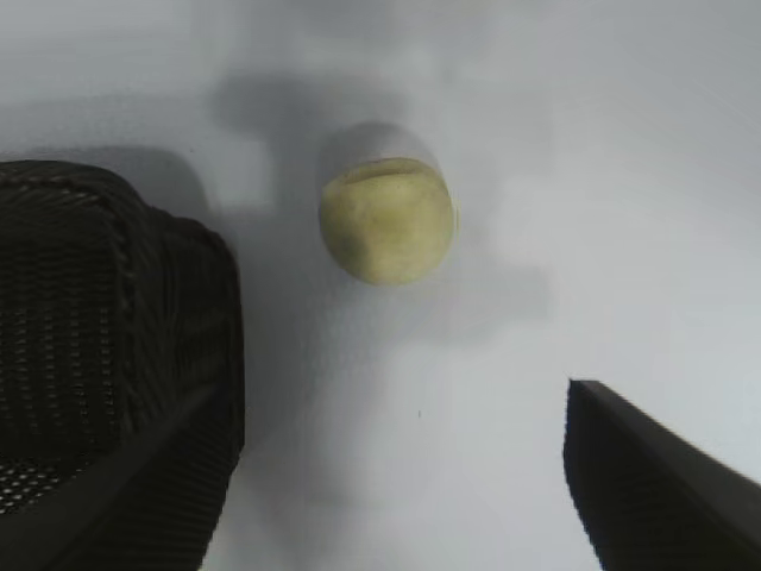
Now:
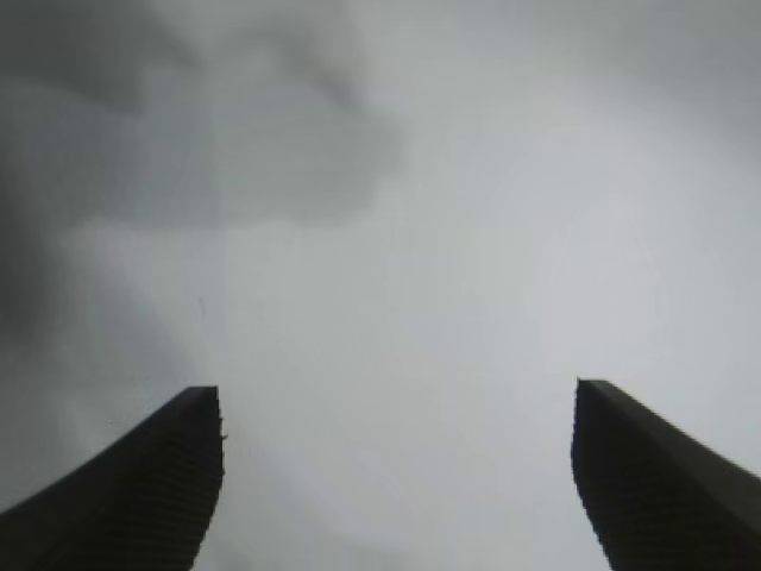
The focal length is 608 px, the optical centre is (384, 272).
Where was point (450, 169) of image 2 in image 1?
[656, 198]
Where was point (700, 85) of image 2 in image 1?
out of view
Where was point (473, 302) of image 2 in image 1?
[675, 340]
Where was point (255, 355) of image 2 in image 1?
[437, 366]
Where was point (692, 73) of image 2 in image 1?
out of view
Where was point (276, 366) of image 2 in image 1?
[456, 381]
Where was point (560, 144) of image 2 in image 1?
out of view
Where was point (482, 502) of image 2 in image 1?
out of view
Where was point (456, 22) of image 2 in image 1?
[672, 60]
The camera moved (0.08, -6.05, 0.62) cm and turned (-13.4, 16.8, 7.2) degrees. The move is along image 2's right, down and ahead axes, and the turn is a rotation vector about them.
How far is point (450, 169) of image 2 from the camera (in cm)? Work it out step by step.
In image 1: (656, 198)
Lens distortion: small
With the camera's turn undone = (656, 198) rotated by (13.4, -16.8, -7.2) degrees = (452, 36)
Disparity in y = 36 - 169 = -133 px
Pixels from centre = 36 - 272 = -236 px
Depth = (focal length · move down - pixels from centre · move ahead) / disparity = (608 · (-6.05) - (-236) · 0.62) / (-133) = (-3678.4 - (-146.32)) / (-133) = -3532.08 / (-133) = 26.6 cm
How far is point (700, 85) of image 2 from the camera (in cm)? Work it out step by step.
In image 1: out of view, so can't triangulate
Estimated depth ≈ 26.1 cm
